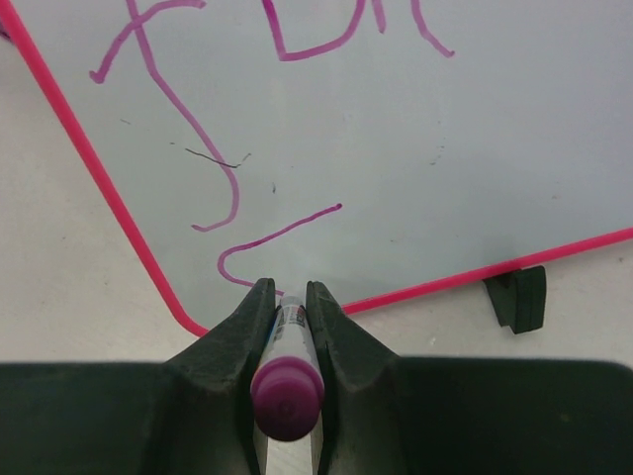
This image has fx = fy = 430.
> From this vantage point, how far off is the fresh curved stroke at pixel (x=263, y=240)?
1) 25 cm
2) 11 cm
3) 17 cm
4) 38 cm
3
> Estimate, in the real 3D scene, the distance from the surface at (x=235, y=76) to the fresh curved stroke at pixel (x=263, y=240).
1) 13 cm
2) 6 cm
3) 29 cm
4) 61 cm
2
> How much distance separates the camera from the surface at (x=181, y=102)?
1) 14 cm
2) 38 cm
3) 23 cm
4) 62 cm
1
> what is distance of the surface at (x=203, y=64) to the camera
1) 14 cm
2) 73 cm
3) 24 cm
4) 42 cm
1
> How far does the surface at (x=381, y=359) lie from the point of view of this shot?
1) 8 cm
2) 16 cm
1
